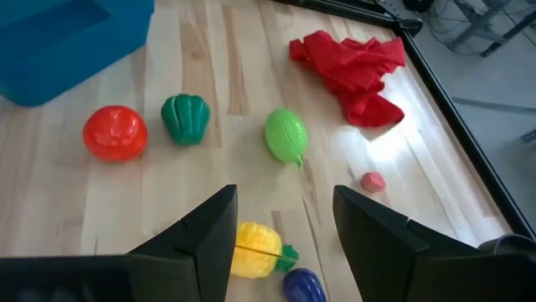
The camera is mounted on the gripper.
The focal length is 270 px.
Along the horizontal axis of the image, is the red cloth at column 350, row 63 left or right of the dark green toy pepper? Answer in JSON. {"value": "right"}
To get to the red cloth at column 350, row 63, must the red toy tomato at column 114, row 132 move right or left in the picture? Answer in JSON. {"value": "right"}
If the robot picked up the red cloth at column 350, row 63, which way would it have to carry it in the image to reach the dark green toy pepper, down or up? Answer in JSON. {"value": "down"}
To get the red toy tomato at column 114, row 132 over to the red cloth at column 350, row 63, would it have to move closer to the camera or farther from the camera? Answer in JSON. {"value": "farther"}
